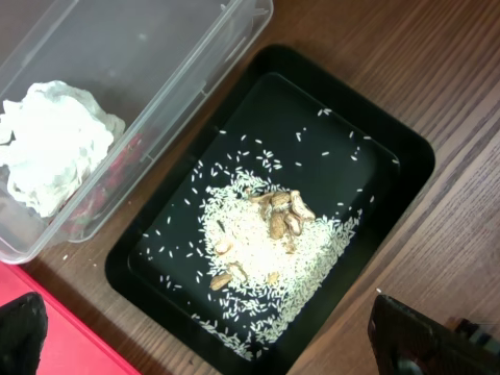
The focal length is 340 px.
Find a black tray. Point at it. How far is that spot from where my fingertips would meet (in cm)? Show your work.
Where the fingertips would meet: pixel (206, 310), depth ≈ 9.5 cm
Black tray: pixel (285, 89), depth ≈ 33.7 cm
Ahead = object depth − fingertip depth = 33.7 − 9.5 = 24.2 cm
Right of the fingertips ≈ 7.9 cm
Down from the fingertips ≈ -13.2 cm
Straight-line distance = √(ahead² + right² + down²) = √(24.2² + 7.9² + (-13.2)²) = 28.7 cm
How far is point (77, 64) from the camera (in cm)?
35.1
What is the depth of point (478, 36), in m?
0.332
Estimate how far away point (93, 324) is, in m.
0.338
